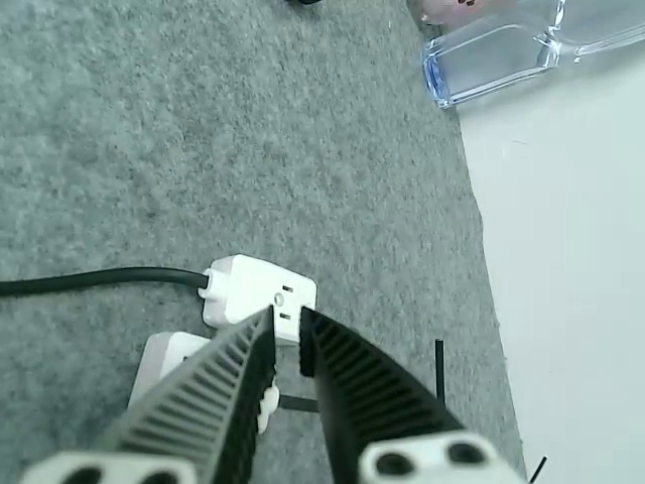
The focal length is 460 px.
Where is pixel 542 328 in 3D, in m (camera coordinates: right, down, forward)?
(0.210, 0.083, 0.419)

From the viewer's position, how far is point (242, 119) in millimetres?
173

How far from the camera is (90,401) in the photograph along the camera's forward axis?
0.128 meters

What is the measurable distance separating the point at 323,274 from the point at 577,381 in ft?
1.063

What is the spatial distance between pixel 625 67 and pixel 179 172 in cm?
37.4

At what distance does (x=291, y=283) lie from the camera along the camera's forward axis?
0.549 ft

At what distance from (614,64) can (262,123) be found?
1.084 ft

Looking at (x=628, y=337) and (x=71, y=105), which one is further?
(x=628, y=337)

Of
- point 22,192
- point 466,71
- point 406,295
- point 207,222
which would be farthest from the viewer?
point 466,71

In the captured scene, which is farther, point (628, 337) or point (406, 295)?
point (628, 337)

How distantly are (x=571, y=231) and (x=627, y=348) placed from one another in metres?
0.107

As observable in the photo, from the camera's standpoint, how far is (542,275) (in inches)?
16.22

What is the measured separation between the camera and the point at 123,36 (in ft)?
0.450

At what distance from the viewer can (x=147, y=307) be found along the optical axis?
142mm

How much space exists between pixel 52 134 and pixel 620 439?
0.481 metres

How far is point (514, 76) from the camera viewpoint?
368 millimetres

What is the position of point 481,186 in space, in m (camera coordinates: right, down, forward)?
(0.158, -0.048, 0.430)

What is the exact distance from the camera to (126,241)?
0.449 feet

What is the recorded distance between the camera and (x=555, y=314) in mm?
412

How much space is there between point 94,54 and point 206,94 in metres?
0.039

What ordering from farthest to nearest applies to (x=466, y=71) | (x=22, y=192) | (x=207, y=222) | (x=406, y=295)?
(x=466, y=71) > (x=406, y=295) > (x=207, y=222) > (x=22, y=192)

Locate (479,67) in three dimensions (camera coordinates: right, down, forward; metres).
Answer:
(0.136, -0.139, 0.377)

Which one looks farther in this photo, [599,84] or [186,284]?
[599,84]
